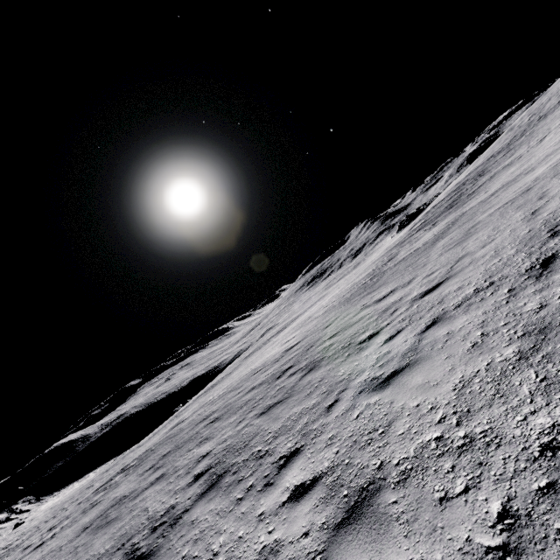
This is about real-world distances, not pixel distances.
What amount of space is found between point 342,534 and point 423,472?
1.06m

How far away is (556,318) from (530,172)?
1449 cm

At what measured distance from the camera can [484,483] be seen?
2412 mm

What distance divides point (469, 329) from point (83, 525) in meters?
12.8

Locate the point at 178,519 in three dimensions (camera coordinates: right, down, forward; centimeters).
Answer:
(-204, 478, 559)

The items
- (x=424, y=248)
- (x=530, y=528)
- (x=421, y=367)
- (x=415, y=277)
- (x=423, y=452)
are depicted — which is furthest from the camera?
(x=424, y=248)

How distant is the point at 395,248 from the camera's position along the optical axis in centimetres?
2416

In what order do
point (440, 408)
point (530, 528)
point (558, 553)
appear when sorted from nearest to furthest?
point (558, 553) → point (530, 528) → point (440, 408)

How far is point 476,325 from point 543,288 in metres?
1.09

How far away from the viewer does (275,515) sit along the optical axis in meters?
3.89

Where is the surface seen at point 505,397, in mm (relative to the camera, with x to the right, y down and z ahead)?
(2453, 1281, 3049)

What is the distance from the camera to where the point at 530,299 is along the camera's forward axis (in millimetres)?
4344

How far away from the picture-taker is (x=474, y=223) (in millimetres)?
12164

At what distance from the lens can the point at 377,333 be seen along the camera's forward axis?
792cm

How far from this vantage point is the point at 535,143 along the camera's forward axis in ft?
73.2

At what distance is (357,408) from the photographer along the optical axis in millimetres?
4980

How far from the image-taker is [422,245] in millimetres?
16484

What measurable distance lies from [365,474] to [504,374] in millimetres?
2062

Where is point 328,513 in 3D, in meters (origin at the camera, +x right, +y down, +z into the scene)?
(0.57, 2.74, 3.29)

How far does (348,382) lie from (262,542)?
11.0ft

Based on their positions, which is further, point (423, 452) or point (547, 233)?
point (547, 233)

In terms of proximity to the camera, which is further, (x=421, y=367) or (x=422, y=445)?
(x=421, y=367)
